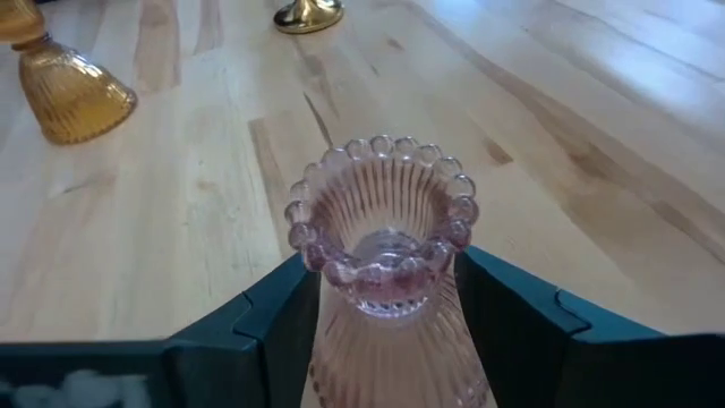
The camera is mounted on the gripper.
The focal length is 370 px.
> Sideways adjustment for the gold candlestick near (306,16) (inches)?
About 2.4 inches left.
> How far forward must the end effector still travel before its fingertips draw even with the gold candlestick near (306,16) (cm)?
I'd say 27.1 centimetres.
